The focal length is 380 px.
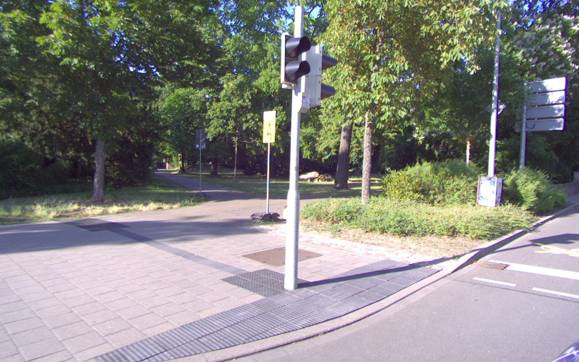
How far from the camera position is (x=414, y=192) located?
12.8 meters

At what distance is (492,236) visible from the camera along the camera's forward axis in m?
8.43

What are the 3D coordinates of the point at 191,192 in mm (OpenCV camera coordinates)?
(-4767, 525, 17904)

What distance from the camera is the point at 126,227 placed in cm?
834

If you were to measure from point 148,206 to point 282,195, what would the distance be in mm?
6895

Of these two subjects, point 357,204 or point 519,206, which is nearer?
point 357,204

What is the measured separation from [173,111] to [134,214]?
33.5 meters

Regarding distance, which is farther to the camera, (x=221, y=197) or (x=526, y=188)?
(x=221, y=197)

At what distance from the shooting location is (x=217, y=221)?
968cm

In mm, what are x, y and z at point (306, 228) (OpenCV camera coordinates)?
(386, 1087, 9061)

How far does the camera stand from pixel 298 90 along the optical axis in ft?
15.4

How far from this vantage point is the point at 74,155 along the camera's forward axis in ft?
57.9

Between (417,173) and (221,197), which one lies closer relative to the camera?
(417,173)

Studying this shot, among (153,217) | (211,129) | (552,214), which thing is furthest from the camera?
(211,129)

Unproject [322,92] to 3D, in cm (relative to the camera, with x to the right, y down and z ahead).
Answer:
(42, -111, 489)

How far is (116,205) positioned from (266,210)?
4.88 meters

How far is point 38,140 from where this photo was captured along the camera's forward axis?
55.2 ft

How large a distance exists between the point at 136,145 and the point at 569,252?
20.2m

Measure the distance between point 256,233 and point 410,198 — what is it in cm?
484

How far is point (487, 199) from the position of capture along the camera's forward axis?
12.1 m

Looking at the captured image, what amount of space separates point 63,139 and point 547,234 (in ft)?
62.5

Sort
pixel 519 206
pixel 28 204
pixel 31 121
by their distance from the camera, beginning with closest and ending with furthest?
1. pixel 28 204
2. pixel 519 206
3. pixel 31 121

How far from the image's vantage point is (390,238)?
26.1 feet
